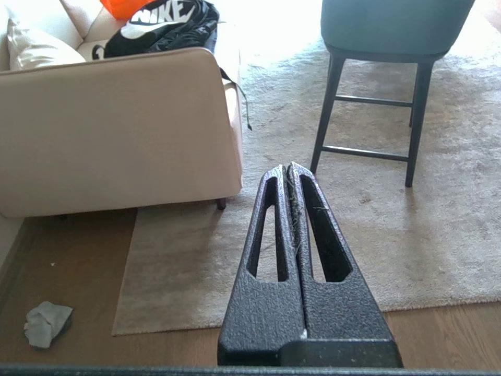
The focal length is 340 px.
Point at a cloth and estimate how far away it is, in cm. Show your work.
Pixel: (46, 322)
Endpoints: (27, 313), (60, 331)
Span in the image = sqrt((60 - 27)^2 + (331 - 313)^2) = 38 px
Real span: about 11.8 cm
Distance = focal length * real span / span in the image = 340 * 11.8 / 38 = 105.6 cm
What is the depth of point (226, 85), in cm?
107.6
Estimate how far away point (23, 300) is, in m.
1.140
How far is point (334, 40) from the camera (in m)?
0.968
